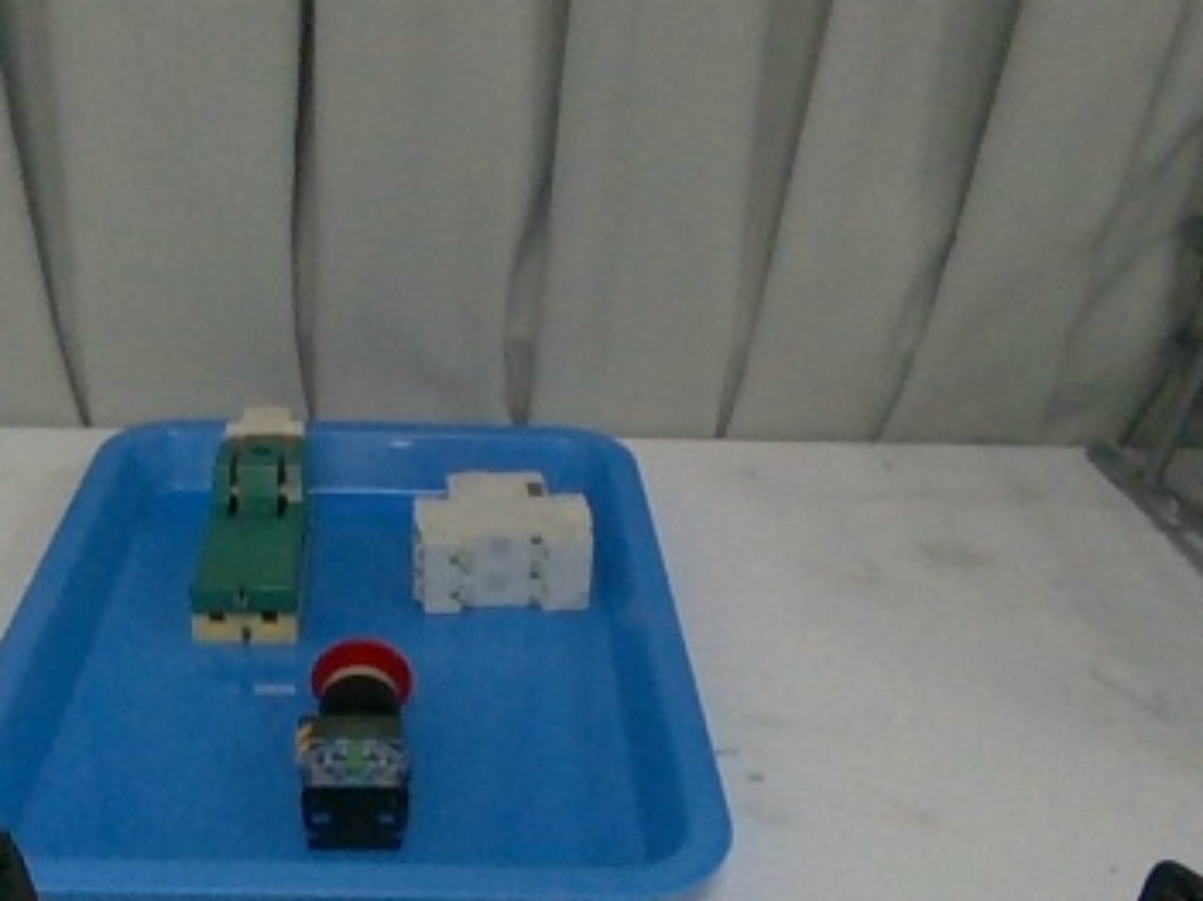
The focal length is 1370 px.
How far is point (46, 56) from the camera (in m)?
0.635
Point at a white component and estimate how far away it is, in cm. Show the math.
Position in the image: (508, 542)
Edge pixels: (416, 542), (591, 542)
Apparent span = 591 - 416 = 175 px
True span ~ 7.5 cm
Depth = focal length * true span / apparent span = 1370 * 7.5 / 175 = 58.7 cm
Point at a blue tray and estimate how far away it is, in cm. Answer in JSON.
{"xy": [118, 741], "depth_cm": 51.9}
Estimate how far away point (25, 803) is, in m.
0.483
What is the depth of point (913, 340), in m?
0.722
